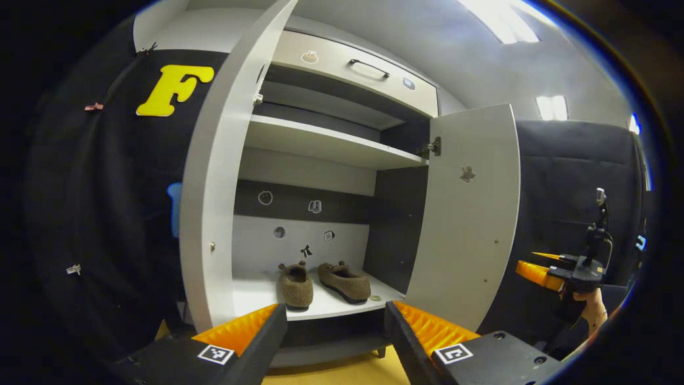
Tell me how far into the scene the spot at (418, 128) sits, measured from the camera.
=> Around 60.9 cm.
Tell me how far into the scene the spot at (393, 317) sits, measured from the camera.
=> Around 11.4 cm.
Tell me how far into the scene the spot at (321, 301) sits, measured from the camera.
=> Around 46.9 cm.
